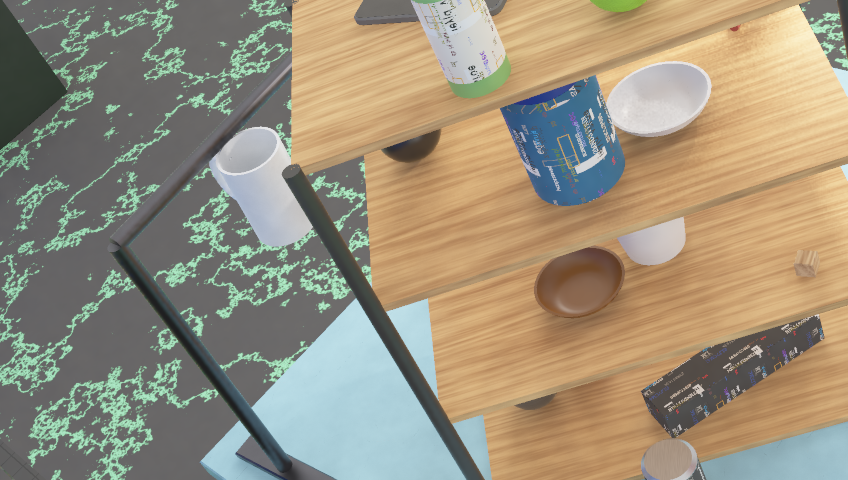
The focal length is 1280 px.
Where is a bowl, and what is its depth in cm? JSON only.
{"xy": [659, 98], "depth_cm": 119.0}
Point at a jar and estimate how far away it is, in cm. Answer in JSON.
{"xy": [567, 142], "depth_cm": 107.9}
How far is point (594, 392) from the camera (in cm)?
143.2
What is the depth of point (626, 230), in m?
1.10
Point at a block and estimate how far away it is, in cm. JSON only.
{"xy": [806, 263], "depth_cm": 119.9}
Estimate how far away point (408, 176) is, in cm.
125.2
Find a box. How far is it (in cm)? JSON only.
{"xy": [725, 373], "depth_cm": 133.5}
